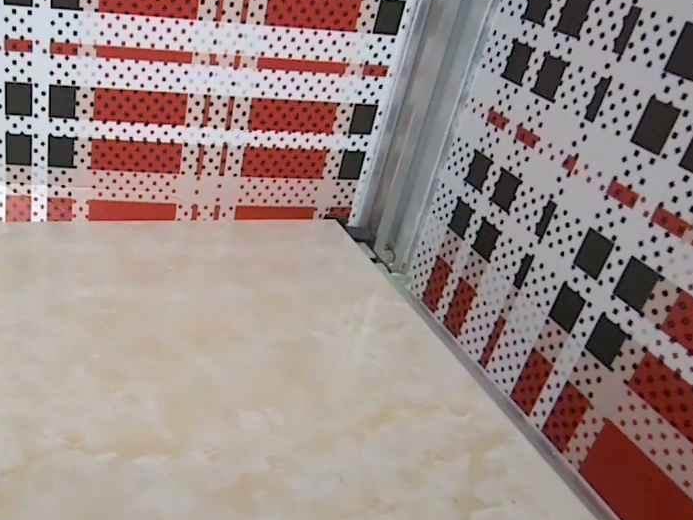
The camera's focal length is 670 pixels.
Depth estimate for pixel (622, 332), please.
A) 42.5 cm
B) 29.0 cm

A)

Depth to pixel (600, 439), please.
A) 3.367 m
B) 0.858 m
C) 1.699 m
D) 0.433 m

D)

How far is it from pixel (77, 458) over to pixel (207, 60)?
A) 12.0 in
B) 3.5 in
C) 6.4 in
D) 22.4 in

A)

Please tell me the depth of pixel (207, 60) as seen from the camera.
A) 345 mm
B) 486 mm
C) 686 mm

B)

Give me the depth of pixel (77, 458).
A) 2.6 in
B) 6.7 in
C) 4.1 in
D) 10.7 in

D)

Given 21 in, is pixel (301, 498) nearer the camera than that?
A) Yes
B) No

A)

